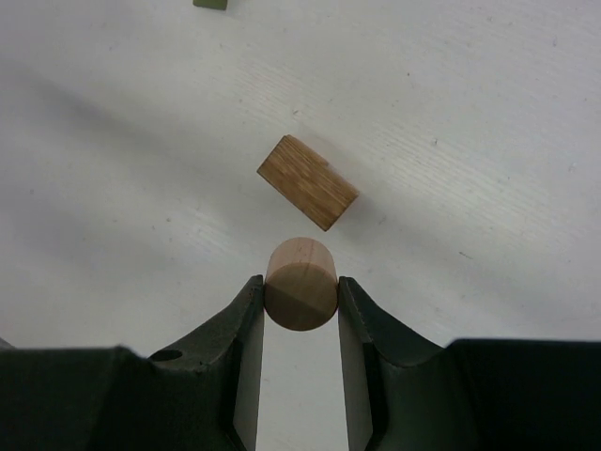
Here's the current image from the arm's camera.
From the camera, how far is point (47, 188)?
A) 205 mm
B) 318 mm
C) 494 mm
B) 318 mm

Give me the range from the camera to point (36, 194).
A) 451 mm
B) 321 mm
B) 321 mm

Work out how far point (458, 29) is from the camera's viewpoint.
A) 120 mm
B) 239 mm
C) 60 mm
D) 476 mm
B) 239 mm

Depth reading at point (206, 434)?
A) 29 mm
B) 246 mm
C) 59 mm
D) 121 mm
C) 59 mm

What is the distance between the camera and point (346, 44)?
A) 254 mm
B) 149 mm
A) 254 mm

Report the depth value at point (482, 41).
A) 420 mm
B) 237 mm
B) 237 mm

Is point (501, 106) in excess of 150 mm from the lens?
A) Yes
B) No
A) Yes

